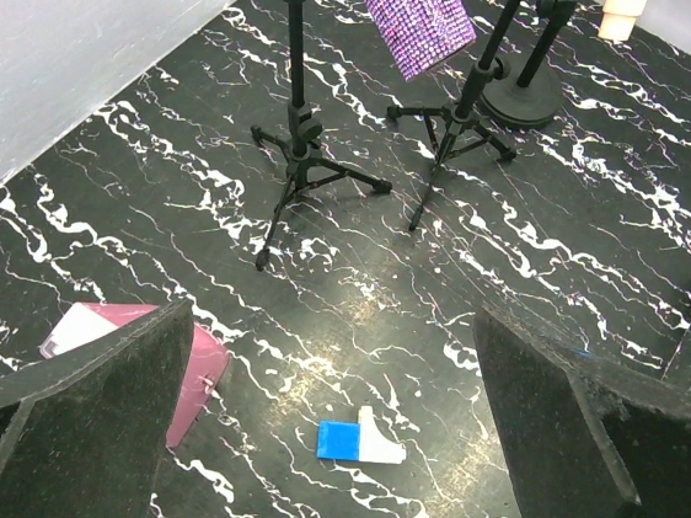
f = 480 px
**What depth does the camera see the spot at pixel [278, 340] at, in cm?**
49.9 cm.

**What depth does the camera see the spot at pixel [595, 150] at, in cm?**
61.2 cm.

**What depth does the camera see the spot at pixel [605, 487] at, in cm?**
7.7 cm.

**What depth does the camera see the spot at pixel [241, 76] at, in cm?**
61.7 cm.

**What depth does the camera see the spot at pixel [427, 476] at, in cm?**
46.2 cm.

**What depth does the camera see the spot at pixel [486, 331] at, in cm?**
13.9 cm.

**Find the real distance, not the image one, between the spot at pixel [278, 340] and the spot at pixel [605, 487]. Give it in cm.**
43.9 cm.

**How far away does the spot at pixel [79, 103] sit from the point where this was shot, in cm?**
56.4 cm.

